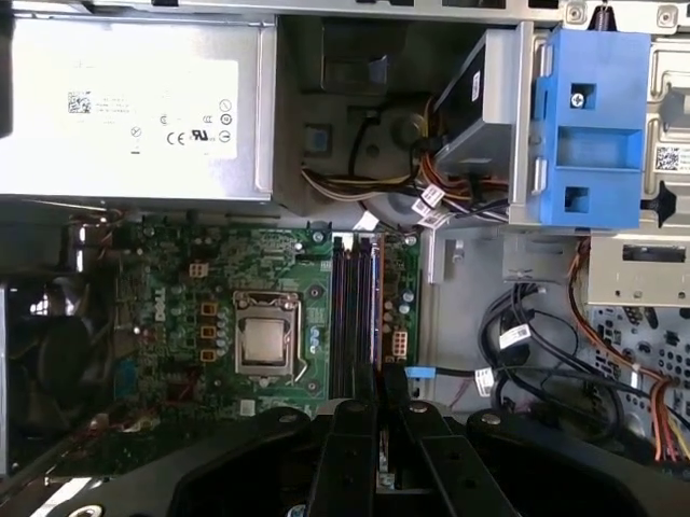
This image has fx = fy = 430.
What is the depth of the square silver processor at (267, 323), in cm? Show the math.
Physical span ≈ 6.6 cm
Endpoints: (266, 292), (269, 376)
Span in pixels = √((269 - 266)² + (376 - 292)²) = 84 px
Distance = focal length · physical span / span in pixels = 430 · 6.6 / 84 = 33.8 cm
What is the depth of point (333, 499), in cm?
7.4
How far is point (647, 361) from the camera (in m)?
0.291
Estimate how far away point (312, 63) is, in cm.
24.3
